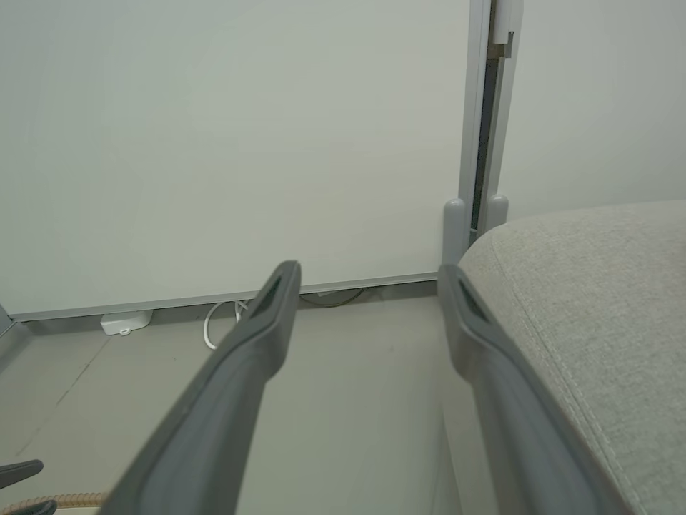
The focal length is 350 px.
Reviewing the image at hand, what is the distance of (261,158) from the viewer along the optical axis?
0.586 metres

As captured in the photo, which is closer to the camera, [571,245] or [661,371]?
[661,371]

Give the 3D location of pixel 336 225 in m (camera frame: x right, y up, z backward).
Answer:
(-0.013, 0.059, -0.653)

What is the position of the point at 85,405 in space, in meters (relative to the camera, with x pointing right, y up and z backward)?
(-0.458, -0.263, -0.644)

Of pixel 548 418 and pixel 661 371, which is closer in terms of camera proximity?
pixel 548 418

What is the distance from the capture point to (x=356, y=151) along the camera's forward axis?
0.578m

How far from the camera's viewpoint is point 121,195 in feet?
2.034

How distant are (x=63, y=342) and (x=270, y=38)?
2.506 feet

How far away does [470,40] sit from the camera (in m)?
0.489

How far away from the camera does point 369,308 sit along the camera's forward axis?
76.6 centimetres

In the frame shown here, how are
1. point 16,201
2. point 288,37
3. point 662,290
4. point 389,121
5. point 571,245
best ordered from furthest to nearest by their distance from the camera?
point 16,201
point 389,121
point 288,37
point 571,245
point 662,290

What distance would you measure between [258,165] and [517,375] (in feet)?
1.907

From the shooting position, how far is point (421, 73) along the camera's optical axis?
51.4 centimetres

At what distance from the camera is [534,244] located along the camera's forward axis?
298 mm

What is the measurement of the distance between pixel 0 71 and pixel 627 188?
1050mm

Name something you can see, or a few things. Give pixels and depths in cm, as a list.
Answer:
- seat [633, 322]: 19.7 cm
- pale wall panel [204, 143]: 57.2 cm

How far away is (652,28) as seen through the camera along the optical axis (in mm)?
464

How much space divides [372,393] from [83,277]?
60.2 cm
